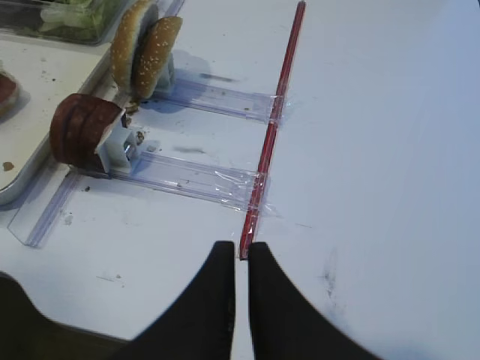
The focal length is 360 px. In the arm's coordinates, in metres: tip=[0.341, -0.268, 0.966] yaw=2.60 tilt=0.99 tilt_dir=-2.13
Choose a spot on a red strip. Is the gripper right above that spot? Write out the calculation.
Red strip: pixel (273, 127)
Where the gripper would land: (234, 339)
Error right in the image ≈ 0.037 m
Error up in the image ≈ 0.196 m
Image right, in the arm's axes = (cos(yaw), sin(yaw)) = (cos(2.60), sin(2.60)) = (-0.857, 0.516)
Image up, in the arm's axes = (-sin(yaw), cos(yaw)) = (-0.516, -0.857)
Move = error right × image right + error up × image up = 0.037 × (-0.857, 0.516) + 0.196 × (-0.516, -0.857) = (-0.133, -0.149) m
Target = tip + move = (0.341, -0.268) + (-0.133, -0.149) = (0.208, -0.417) m
Distance to move = √((-0.133)² + (-0.149)²) = 0.200 m
Lined up (within 0.02 m)? 0.200 ≥ 0.02, so no
